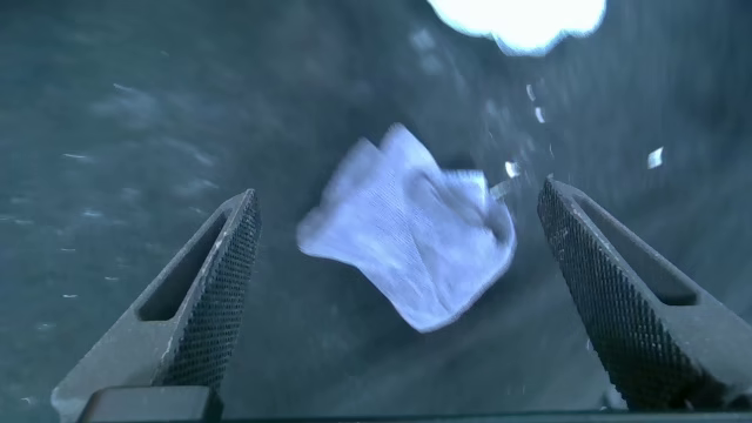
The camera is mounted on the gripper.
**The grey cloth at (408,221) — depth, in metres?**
Close to 0.205 metres.

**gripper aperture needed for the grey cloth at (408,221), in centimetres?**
About 12.0 centimetres across.

